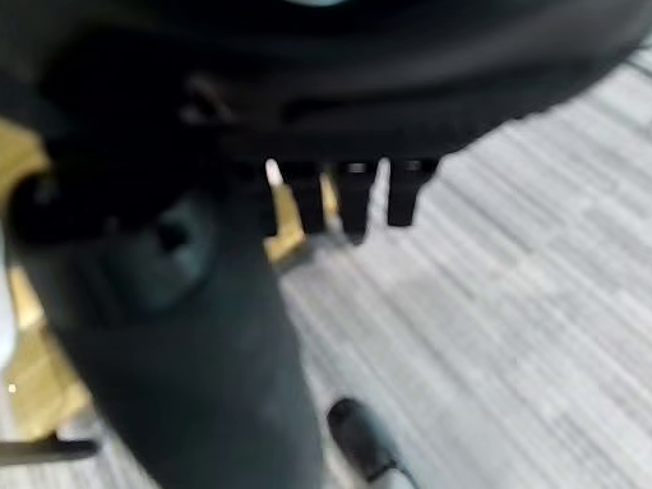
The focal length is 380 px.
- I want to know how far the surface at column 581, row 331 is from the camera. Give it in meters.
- approximately 0.509 m
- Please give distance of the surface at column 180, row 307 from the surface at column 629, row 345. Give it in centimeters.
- approximately 61.6 cm
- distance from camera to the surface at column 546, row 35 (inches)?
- approximately 1.8 in
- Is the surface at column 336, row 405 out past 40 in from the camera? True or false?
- false
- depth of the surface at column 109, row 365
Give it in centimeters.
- approximately 7.2 cm
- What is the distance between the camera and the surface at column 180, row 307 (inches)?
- approximately 2.7 in
